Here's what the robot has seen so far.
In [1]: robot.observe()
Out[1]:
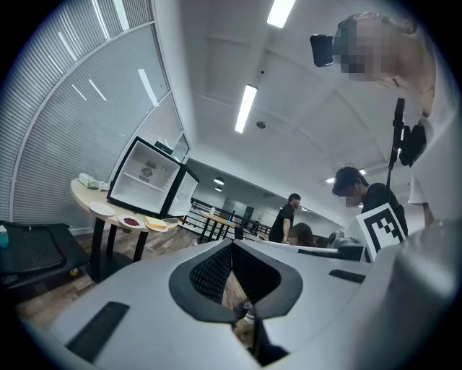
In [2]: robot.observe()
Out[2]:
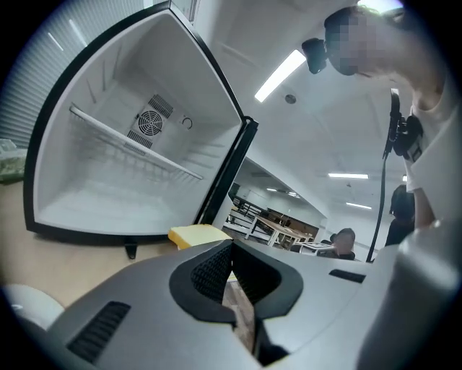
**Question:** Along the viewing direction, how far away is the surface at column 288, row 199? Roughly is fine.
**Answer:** roughly 478 centimeters

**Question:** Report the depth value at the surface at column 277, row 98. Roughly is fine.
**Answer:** roughly 212 centimeters

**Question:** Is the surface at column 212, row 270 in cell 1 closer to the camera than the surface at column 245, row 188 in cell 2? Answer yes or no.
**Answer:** yes

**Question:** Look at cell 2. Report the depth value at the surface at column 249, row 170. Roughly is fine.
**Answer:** roughly 464 centimeters

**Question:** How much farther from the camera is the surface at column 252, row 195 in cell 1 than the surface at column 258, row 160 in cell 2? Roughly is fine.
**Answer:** 166 centimeters

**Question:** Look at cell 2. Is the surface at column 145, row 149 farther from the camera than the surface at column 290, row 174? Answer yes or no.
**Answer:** no

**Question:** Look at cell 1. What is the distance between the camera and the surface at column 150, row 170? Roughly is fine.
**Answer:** roughly 84 centimeters

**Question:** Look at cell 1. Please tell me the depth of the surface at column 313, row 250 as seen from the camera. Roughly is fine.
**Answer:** roughly 9 centimeters

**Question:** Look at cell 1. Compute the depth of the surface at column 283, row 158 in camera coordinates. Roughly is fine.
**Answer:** roughly 357 centimeters

